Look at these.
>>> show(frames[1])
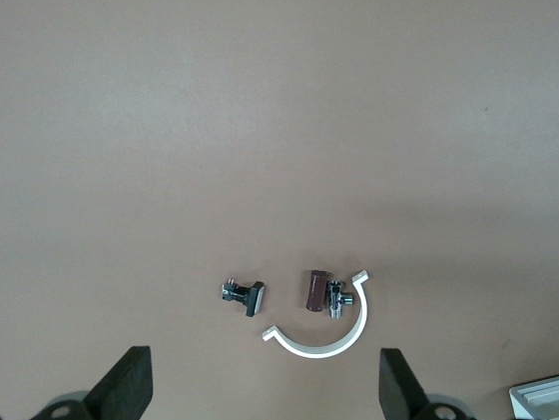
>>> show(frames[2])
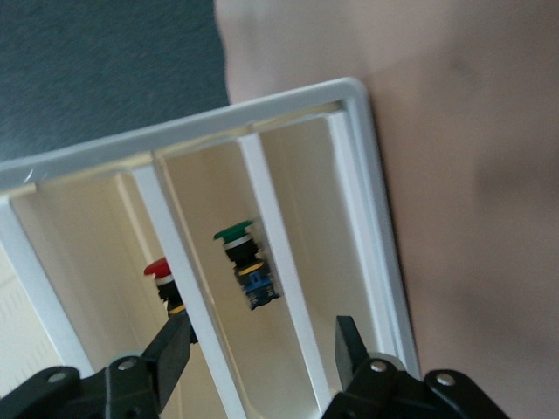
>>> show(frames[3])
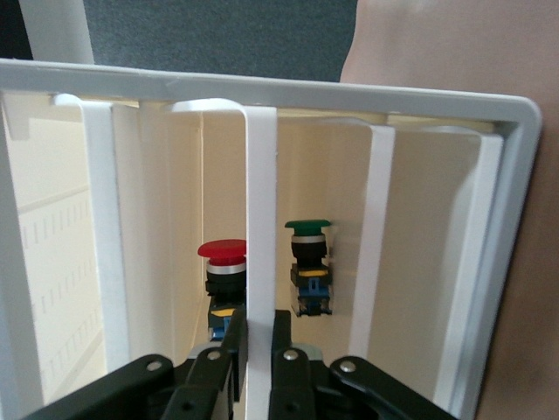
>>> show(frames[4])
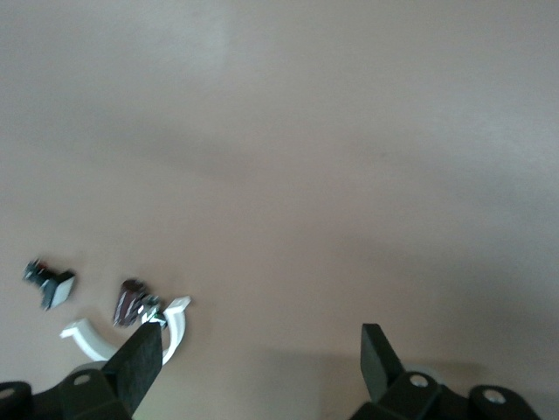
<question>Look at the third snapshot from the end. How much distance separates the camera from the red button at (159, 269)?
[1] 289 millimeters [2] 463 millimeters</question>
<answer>1</answer>
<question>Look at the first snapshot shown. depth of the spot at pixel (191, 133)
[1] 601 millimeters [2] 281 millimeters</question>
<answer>1</answer>
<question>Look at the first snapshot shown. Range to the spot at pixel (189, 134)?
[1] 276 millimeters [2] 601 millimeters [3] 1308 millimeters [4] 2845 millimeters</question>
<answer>2</answer>
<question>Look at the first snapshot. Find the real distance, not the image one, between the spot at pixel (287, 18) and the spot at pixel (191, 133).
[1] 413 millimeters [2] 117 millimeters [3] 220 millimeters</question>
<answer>3</answer>
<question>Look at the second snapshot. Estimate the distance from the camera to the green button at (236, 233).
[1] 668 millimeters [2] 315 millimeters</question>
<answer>2</answer>
